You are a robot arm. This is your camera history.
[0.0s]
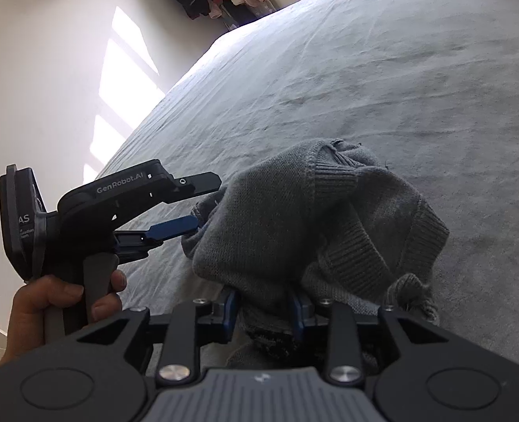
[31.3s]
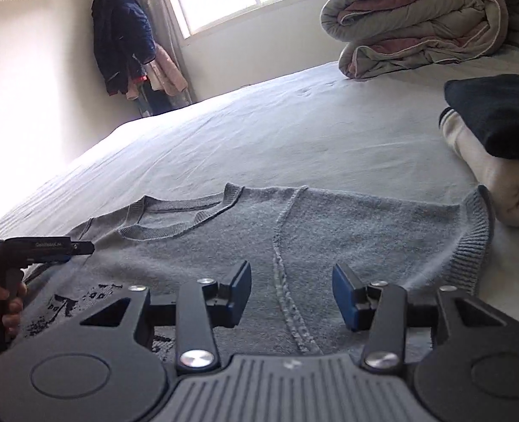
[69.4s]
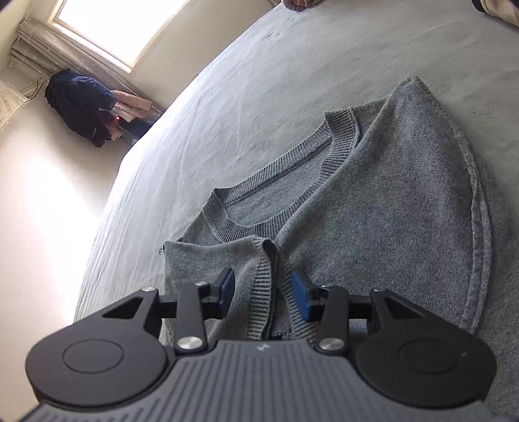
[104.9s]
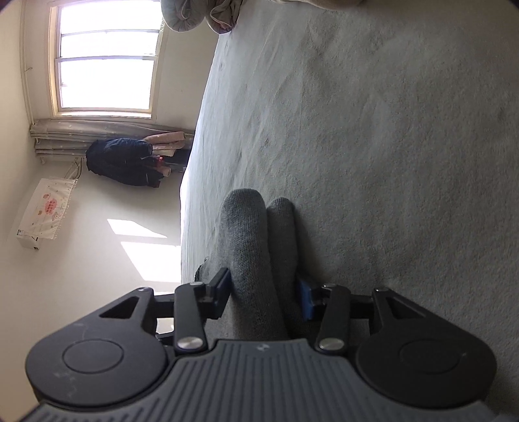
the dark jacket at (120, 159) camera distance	216.7 centimetres
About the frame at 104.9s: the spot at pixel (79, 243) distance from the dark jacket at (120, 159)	96.1 centimetres
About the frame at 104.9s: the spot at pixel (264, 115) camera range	27.1 centimetres
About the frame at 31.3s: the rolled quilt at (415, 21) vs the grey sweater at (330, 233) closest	the grey sweater
